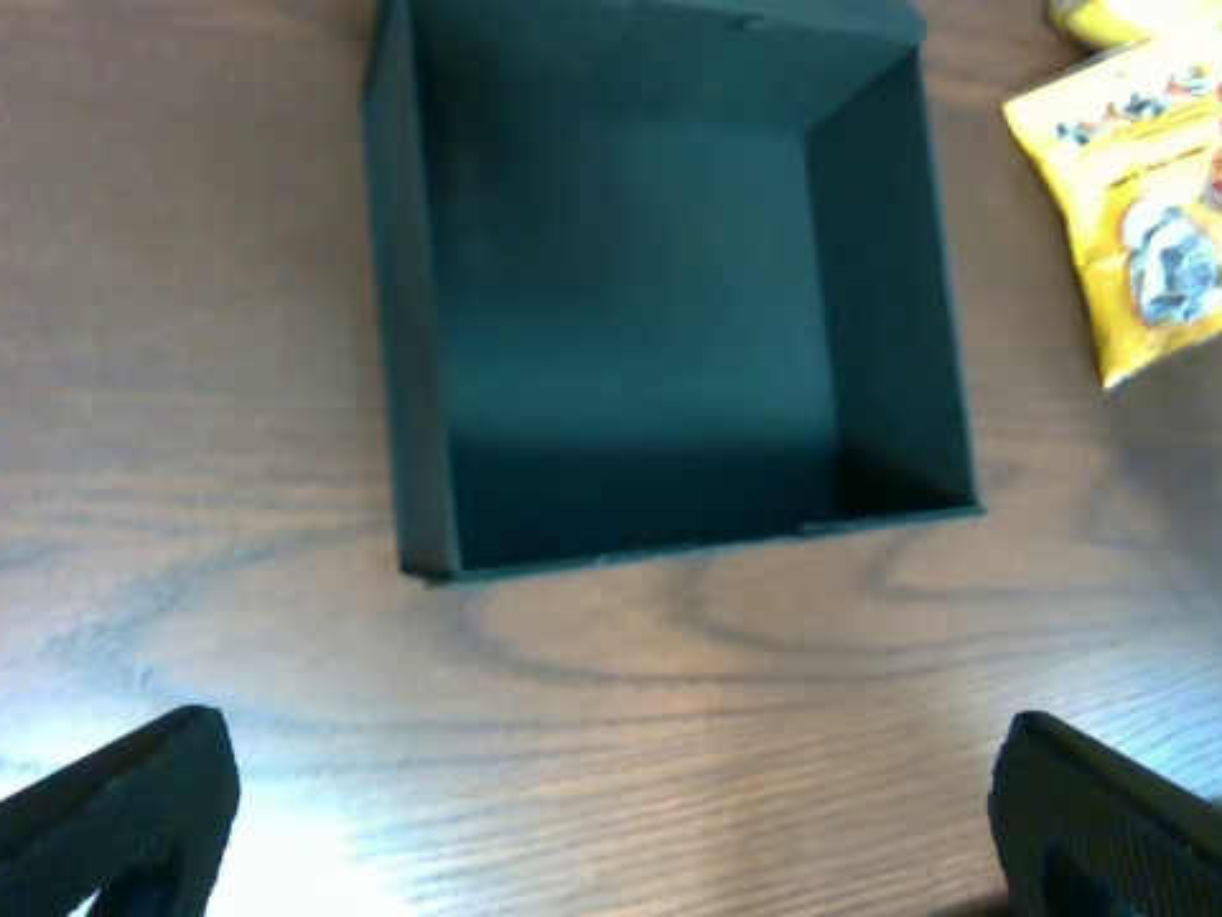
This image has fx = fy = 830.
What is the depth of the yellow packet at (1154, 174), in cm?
43.0
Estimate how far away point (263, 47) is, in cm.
29.7
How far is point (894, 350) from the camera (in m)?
0.341
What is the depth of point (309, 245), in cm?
29.8
